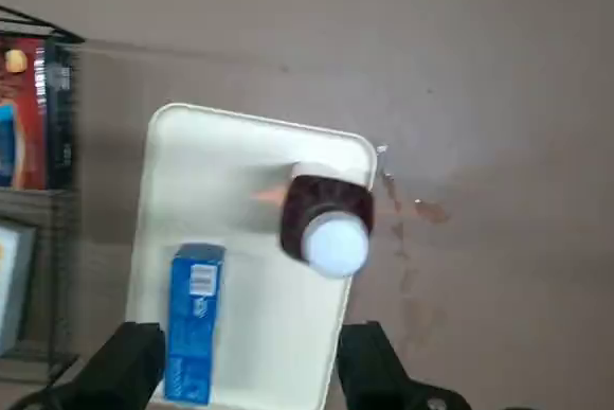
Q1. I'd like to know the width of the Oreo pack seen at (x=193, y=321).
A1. Probably around 0.053 meters.

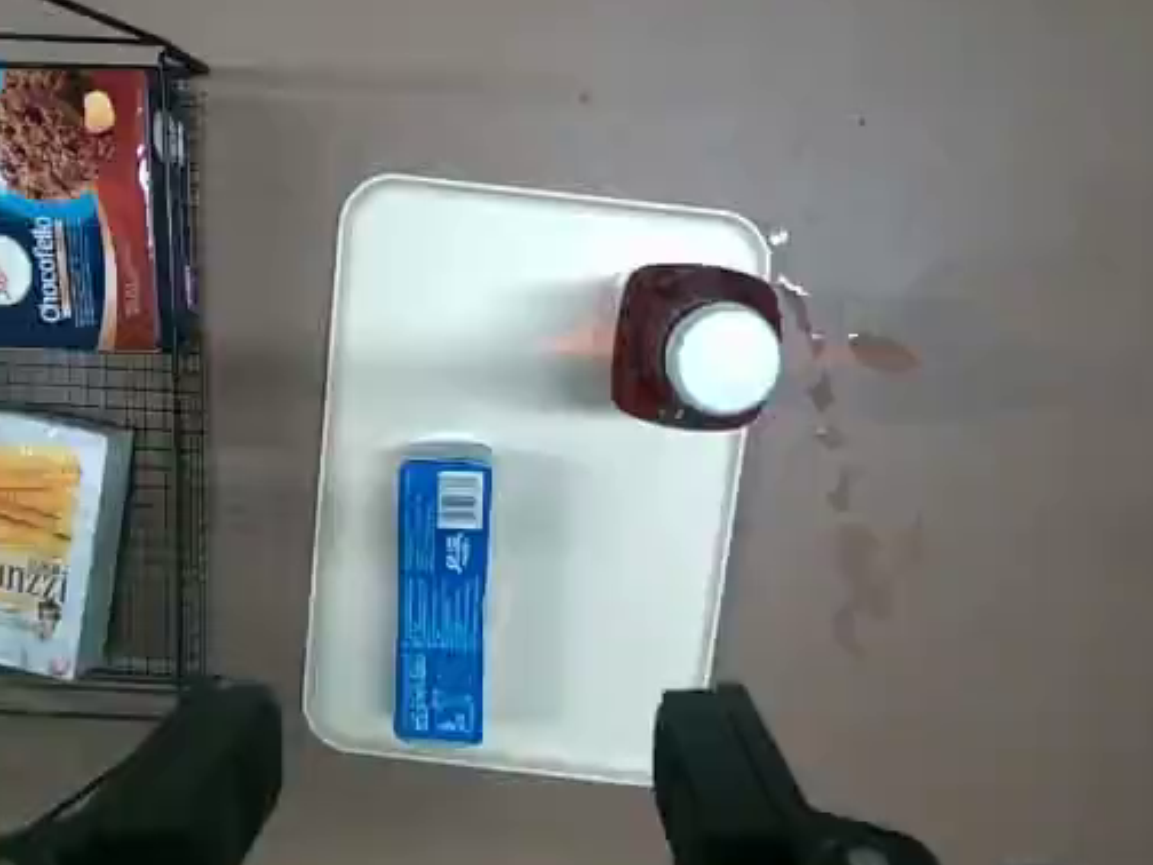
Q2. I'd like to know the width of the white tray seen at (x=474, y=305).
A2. Probably around 0.269 meters.

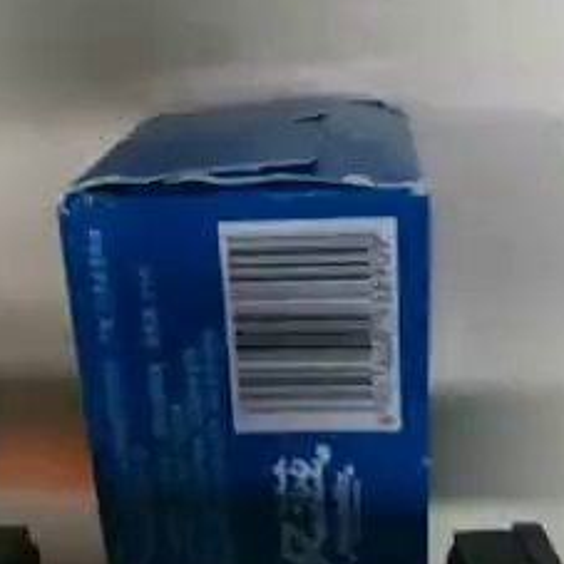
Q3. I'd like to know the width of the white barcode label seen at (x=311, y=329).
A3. Probably around 0.025 meters.

